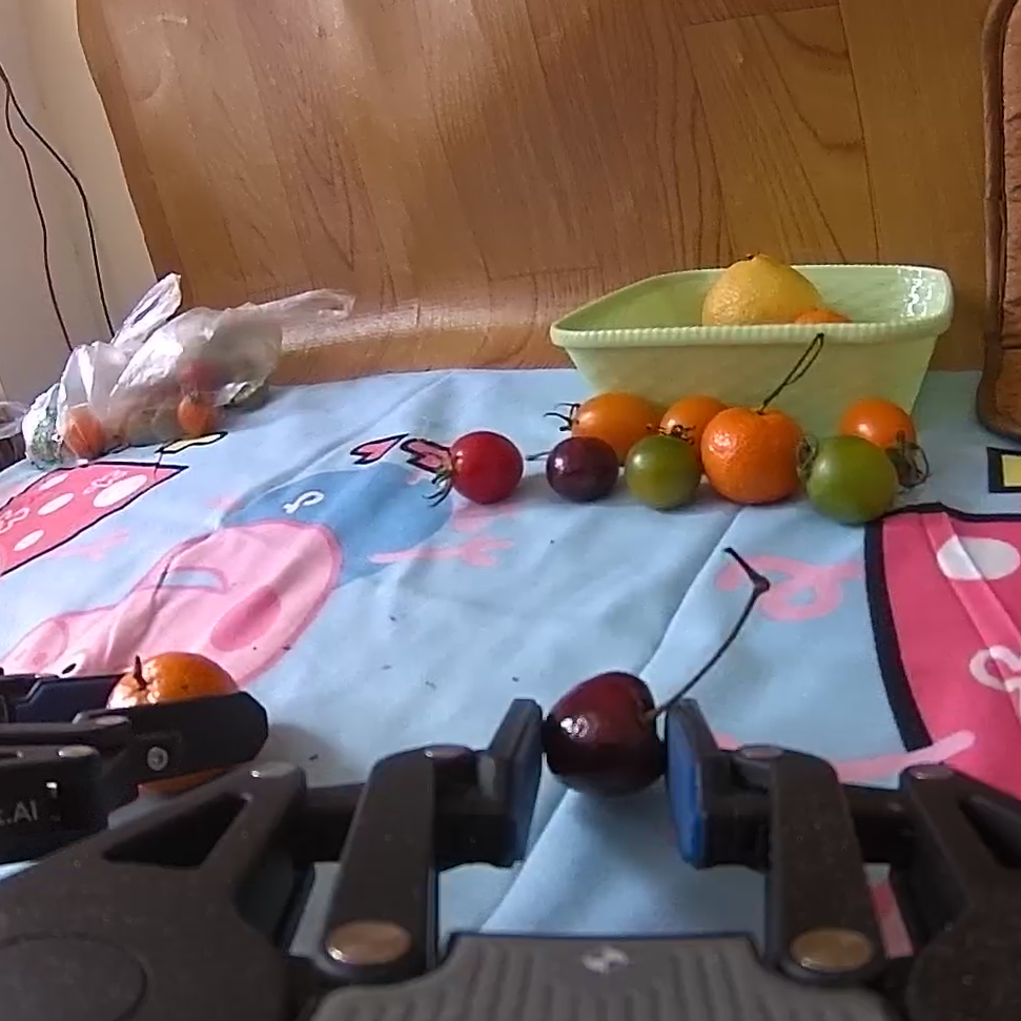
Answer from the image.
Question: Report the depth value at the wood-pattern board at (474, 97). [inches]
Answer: The camera is 17.4 in from the wood-pattern board at (474, 97).

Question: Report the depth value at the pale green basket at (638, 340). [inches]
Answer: The camera is 11.9 in from the pale green basket at (638, 340).

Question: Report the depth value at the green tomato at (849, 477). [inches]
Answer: The camera is 9.4 in from the green tomato at (849, 477).

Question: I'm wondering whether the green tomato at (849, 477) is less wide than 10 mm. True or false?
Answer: false

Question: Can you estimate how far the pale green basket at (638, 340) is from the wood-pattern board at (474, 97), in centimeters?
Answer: It comes to 26.5 cm.

